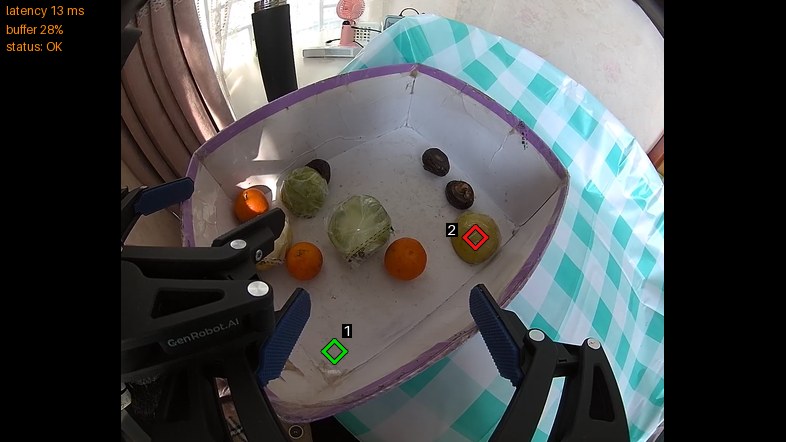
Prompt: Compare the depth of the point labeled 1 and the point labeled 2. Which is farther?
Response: the point labeled 2

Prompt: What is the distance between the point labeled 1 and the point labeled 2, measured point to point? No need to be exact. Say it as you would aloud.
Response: one hundred eighty-seven millimetres

